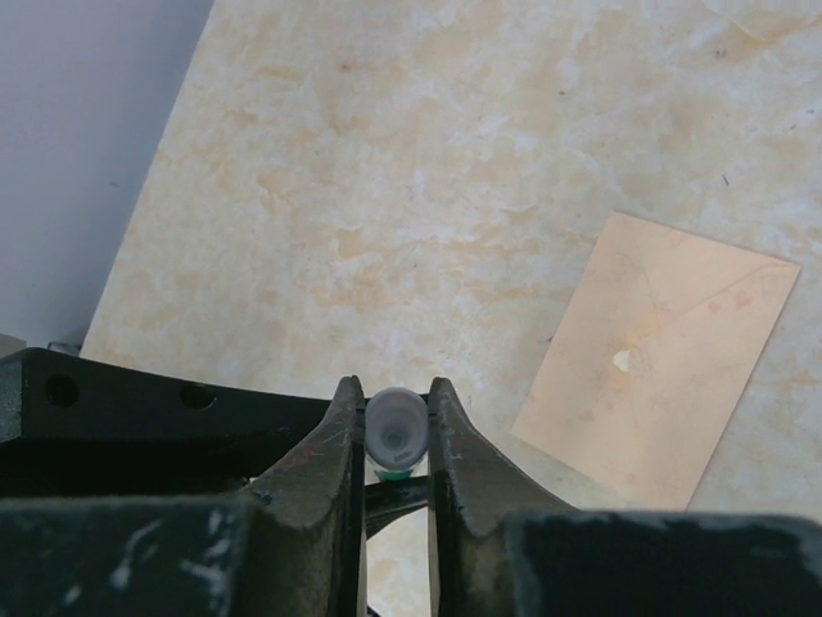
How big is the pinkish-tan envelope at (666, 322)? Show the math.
Physical span ≈ 16.0 cm
Endpoints: (593, 477), (706, 239)
Span in the image = √((706 - 593)² + (477 - 239)²) = 263 px
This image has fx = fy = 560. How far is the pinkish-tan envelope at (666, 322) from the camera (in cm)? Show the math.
Depth = focal length · physical span / span in the image = 560 · 16.0 / 263 = 34.1 cm
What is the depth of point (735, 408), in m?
0.310
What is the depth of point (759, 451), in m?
0.301
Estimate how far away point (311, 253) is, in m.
0.491
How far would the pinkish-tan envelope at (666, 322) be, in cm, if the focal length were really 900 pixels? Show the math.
Depth = focal length · physical span / span in the image = 900 · 16.0 / 263 = 54.8 cm
